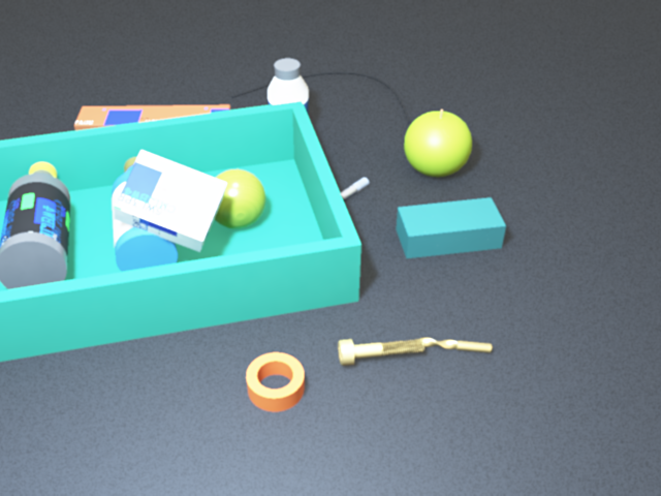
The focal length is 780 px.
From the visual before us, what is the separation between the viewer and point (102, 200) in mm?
885

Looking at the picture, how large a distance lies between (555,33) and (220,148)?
585 millimetres

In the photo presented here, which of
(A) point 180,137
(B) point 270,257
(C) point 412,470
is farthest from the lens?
(A) point 180,137

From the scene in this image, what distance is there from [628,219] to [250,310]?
430 mm

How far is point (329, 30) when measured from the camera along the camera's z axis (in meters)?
1.207

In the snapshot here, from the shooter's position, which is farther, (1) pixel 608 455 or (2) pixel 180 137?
(2) pixel 180 137

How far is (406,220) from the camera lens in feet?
2.677

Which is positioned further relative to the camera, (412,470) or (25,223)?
(25,223)

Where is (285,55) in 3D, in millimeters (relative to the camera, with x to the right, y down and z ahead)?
(-66, -284, 1148)

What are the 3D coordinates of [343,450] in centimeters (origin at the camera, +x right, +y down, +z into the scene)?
(1.1, 16.7, 64.6)

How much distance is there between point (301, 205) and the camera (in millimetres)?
881

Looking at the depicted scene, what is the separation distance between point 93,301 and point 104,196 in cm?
23.3

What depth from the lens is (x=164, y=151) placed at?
89.4cm

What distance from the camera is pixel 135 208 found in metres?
0.729

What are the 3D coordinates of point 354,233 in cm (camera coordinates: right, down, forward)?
(2.3, -1.4, 73.5)

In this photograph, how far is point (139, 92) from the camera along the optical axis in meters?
1.070

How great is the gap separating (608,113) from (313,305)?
1.695ft

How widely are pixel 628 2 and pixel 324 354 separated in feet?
2.895

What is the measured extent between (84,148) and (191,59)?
0.329 meters

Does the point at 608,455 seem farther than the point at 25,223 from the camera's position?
No

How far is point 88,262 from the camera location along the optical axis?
2.648 ft

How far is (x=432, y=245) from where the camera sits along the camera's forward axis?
0.812 metres

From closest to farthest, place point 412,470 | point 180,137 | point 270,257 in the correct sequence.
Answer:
1. point 412,470
2. point 270,257
3. point 180,137
